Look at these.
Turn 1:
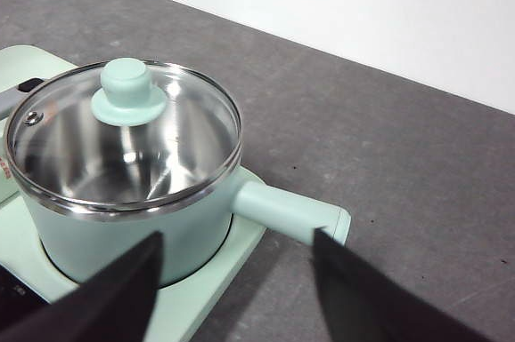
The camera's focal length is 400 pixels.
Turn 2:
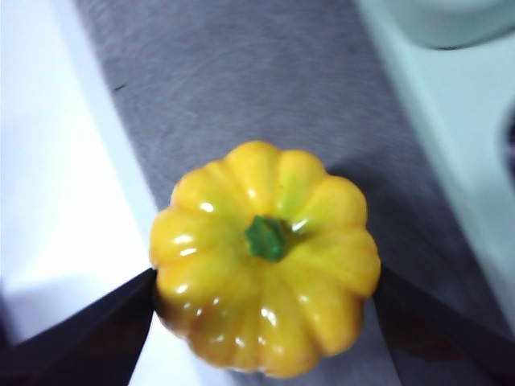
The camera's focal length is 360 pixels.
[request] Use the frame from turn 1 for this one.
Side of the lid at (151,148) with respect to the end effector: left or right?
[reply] left
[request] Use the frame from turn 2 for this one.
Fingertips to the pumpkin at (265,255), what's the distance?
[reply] 2.7 cm
